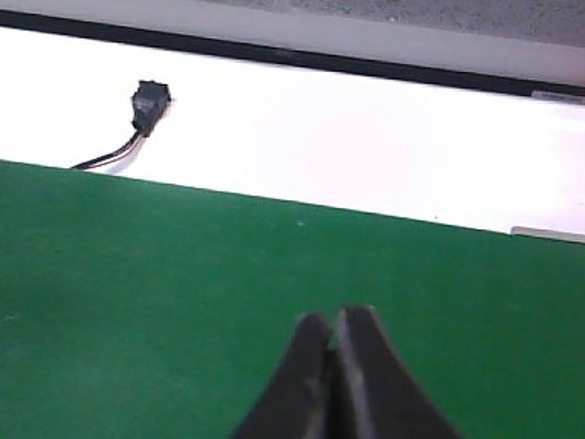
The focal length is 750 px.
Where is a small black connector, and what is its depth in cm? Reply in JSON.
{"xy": [151, 98], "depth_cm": 49.6}
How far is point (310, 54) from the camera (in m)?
0.540
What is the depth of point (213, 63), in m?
0.538
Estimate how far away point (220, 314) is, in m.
0.326
